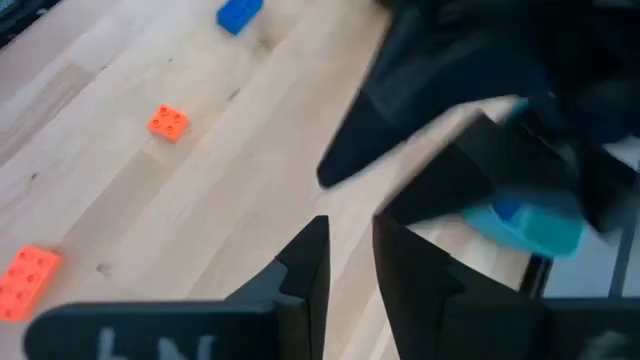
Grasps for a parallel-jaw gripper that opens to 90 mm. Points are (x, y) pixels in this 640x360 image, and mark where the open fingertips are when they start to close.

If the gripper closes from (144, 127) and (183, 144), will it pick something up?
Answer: Yes

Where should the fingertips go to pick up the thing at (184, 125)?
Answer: [[149, 115], [191, 137]]

